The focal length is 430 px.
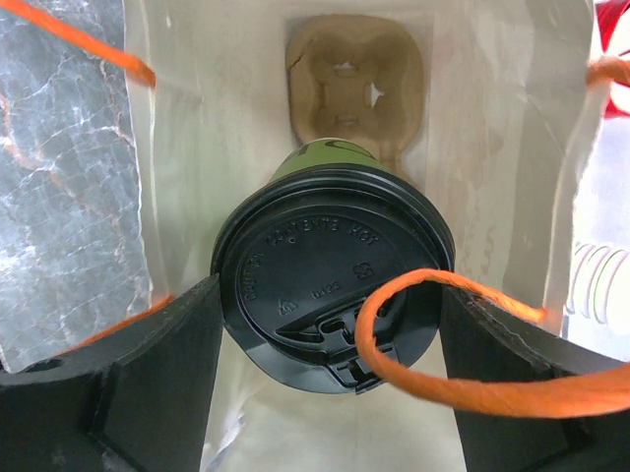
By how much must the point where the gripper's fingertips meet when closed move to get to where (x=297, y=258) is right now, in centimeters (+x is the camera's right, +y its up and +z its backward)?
(-1.2, 1.0, 0.9)

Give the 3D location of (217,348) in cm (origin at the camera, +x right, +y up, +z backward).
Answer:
(-3.0, -3.5, -13.4)

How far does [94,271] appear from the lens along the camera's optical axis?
326 mm

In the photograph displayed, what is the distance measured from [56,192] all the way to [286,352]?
0.240 meters

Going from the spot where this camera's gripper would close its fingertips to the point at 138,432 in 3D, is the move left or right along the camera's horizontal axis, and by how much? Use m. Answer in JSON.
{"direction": "left", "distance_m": 0.040}

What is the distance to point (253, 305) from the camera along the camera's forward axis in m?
0.147

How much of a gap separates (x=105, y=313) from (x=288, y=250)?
255 mm

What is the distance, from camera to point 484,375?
10.0cm

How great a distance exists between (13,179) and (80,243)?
58mm

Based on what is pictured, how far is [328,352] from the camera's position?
5.97 inches

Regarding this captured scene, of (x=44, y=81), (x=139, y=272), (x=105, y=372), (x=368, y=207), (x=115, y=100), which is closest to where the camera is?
(x=105, y=372)

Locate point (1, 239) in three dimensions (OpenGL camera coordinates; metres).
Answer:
(-0.211, -0.002, -0.295)

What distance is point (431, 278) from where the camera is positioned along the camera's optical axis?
0.441 feet

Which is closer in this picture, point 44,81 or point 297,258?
point 297,258

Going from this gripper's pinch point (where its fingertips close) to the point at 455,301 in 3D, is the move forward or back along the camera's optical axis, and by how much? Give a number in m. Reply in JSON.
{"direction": "back", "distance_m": 0.027}

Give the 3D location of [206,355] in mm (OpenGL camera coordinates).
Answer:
(-31, -34, -123)

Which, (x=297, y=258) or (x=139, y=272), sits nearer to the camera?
(x=297, y=258)

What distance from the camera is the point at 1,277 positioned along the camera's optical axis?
0.983ft

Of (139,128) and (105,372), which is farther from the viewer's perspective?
(139,128)

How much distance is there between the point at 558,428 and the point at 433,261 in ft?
0.239

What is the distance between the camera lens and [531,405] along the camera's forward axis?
73mm

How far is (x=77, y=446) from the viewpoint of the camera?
0.211 ft

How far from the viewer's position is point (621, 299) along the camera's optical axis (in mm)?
409

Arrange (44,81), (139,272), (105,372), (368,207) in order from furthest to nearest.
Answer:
(139,272), (44,81), (368,207), (105,372)

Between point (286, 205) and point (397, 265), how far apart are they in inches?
1.60

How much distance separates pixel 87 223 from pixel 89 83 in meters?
0.099

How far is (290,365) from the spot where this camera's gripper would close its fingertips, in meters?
0.033
